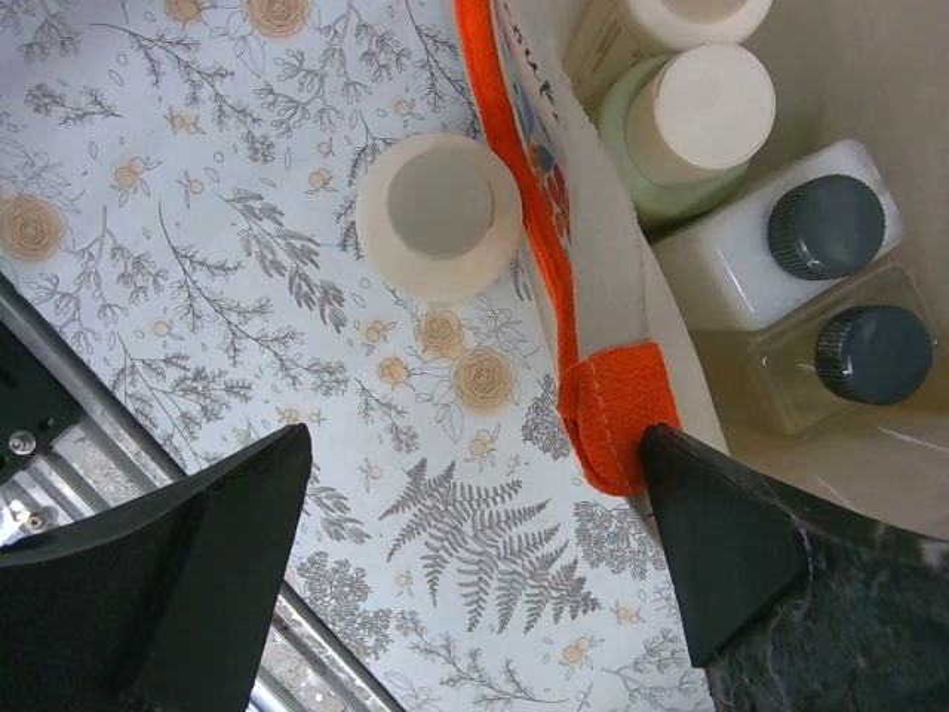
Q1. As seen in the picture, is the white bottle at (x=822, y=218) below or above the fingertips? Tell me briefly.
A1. The white bottle at (x=822, y=218) appears above the fingertips in the picture.

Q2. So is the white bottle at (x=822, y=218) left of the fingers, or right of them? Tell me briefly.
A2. Right.

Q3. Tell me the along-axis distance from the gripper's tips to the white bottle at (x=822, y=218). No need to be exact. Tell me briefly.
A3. 83 mm more.

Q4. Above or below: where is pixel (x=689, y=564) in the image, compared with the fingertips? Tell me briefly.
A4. In the image, pixel (x=689, y=564) is below the fingertips.

